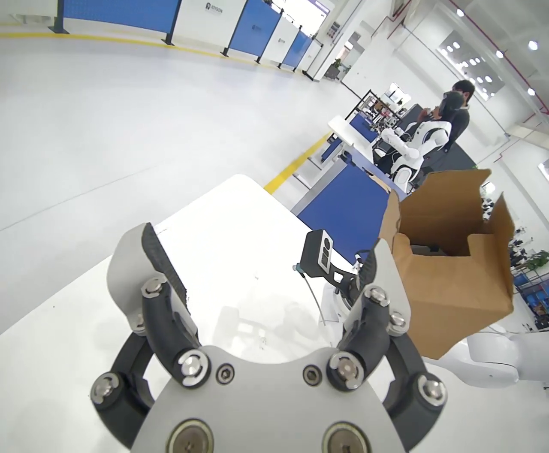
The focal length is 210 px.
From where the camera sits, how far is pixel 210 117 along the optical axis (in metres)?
2.22

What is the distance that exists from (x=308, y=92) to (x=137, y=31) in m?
4.08

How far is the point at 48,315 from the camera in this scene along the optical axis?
0.25m

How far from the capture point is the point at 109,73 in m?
1.75

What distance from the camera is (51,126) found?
116.4cm

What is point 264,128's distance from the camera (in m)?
2.81

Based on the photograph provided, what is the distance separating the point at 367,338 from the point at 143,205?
1403 millimetres

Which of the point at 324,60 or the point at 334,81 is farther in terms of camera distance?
the point at 334,81

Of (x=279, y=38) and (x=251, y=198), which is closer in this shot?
(x=251, y=198)

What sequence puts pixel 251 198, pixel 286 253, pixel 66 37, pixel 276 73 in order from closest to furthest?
1. pixel 286 253
2. pixel 251 198
3. pixel 66 37
4. pixel 276 73

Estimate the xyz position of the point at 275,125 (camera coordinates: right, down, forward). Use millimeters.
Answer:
(124, -1585, 3036)

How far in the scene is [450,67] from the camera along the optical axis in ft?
14.99

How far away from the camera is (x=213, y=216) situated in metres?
0.51

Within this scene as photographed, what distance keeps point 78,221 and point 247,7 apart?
4490mm

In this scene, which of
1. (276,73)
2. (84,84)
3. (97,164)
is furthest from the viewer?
(276,73)

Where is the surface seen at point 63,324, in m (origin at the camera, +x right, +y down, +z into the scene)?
(-0.277, 0.126, 0.258)

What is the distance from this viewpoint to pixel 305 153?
3.02 metres

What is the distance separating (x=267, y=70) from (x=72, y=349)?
6.08 metres

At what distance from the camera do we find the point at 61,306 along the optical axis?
26.7 centimetres

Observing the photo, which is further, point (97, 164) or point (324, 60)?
point (324, 60)

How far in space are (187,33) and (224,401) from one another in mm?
4371

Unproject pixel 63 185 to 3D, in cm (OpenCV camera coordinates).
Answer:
(-108.6, -24.7, 102.6)

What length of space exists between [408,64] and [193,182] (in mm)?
6747
